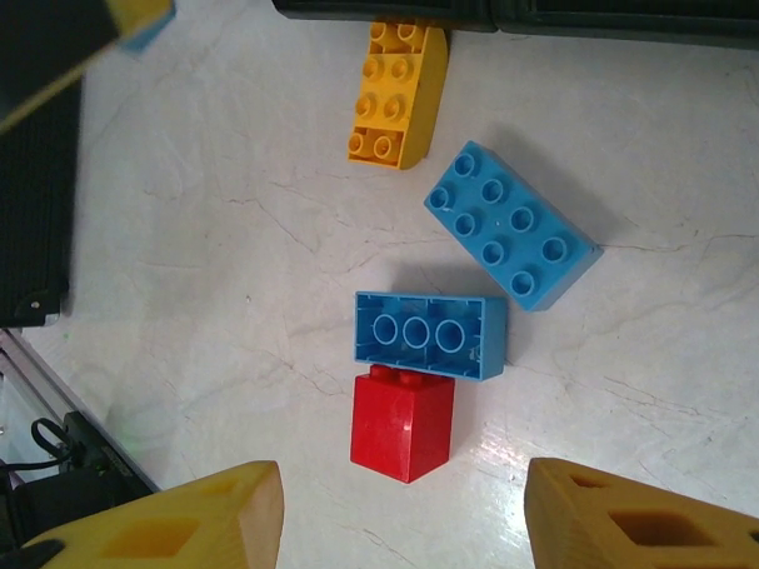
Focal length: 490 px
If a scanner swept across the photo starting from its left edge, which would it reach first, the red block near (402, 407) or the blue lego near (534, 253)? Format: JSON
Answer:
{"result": "the red block"}
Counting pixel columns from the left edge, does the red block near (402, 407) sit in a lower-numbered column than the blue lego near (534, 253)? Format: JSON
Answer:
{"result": "yes"}
